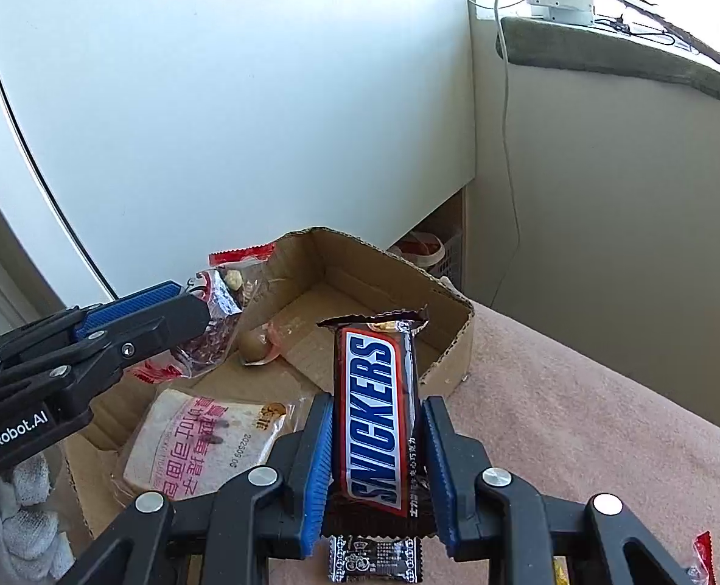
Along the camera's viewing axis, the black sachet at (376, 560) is 16.3 cm out.
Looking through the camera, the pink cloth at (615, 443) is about 18.6 cm away.
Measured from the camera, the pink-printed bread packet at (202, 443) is 18.8 cm away.
